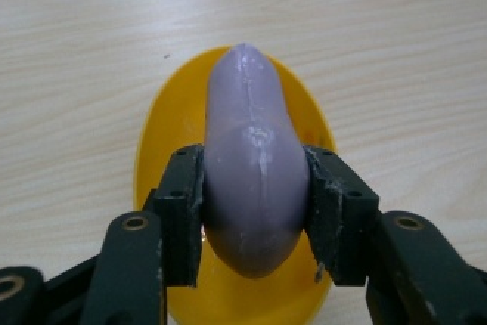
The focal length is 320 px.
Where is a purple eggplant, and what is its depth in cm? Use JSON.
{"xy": [253, 170], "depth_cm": 7.9}
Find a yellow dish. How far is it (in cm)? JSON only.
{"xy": [164, 129], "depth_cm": 15.3}
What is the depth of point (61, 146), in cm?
19.5
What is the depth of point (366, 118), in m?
0.20
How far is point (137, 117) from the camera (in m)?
0.21
